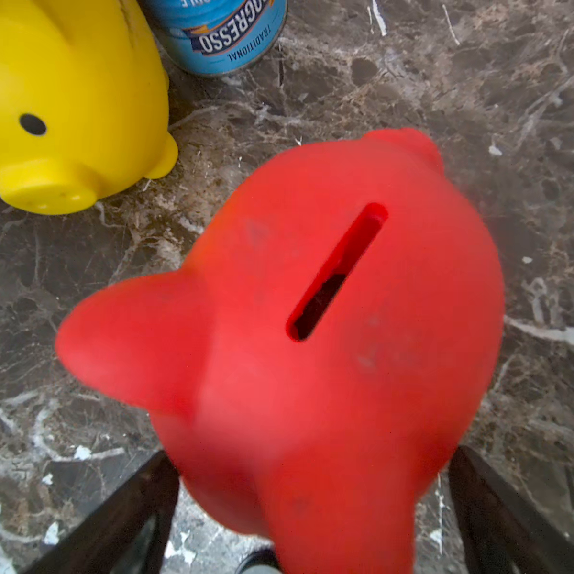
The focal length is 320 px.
Operator: You're trying to reach the blue-labelled soup can. Move left or right?
Robot: left
Operator: Tell me the up/down offset of the blue-labelled soup can relative to the end effector's line of sight in the wrist image.
Robot: 0.124m up
Operator: You're looking through the wrist camera. How would you move to aim straight at the red piggy bank @ (303, 357)?
Robot: 0.002m left and 0.048m up
